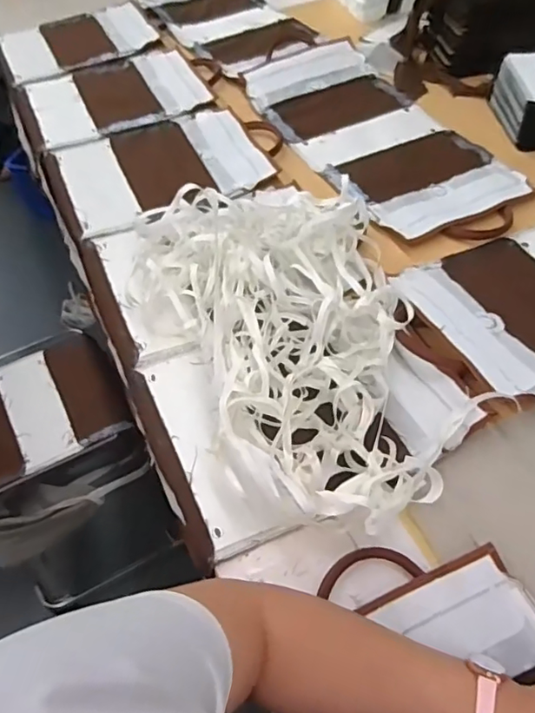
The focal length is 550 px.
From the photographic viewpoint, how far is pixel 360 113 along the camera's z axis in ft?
3.276

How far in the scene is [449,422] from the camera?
0.554 m

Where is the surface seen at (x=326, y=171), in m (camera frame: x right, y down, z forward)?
(0.092, -0.284, 0.887)

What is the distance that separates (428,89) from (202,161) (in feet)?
1.451

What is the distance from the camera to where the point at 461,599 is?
1.473 ft

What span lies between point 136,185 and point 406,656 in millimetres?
715

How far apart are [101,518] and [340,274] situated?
87.8 centimetres

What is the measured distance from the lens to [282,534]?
1.616ft

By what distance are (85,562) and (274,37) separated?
3.960 ft

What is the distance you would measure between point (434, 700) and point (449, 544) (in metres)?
0.145

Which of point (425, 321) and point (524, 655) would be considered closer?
point (524, 655)

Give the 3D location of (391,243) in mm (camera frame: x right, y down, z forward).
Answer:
(168, -150, 769)

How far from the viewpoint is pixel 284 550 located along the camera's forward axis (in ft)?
1.592

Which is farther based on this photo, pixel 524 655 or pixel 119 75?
pixel 119 75

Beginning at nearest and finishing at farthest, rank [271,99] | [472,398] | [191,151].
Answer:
[472,398] < [191,151] < [271,99]

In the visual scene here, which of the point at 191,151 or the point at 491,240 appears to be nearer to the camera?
the point at 491,240

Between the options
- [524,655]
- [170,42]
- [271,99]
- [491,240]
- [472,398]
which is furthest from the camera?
[170,42]

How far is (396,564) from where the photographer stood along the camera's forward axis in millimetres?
476

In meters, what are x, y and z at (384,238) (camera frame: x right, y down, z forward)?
(0.160, -0.158, 0.772)

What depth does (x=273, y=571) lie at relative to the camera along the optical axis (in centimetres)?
47.9

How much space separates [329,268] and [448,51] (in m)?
0.599

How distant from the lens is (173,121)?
0.980m

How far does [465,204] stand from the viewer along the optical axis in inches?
31.62
